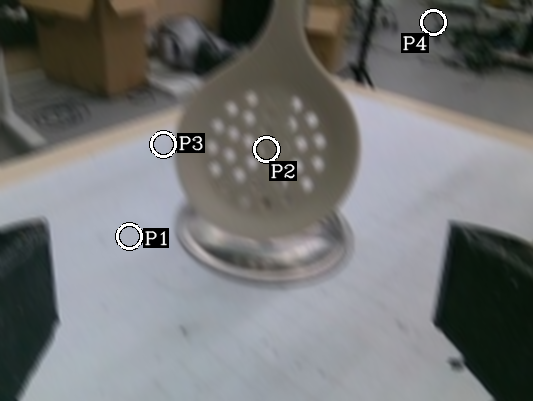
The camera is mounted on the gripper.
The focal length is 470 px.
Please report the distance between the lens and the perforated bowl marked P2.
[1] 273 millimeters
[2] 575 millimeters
1
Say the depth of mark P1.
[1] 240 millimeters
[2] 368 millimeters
2
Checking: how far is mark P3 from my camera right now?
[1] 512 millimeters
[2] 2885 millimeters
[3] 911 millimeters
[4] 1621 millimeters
1
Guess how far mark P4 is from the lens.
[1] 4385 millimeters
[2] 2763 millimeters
1
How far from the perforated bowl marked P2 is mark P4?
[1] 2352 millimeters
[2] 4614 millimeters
2
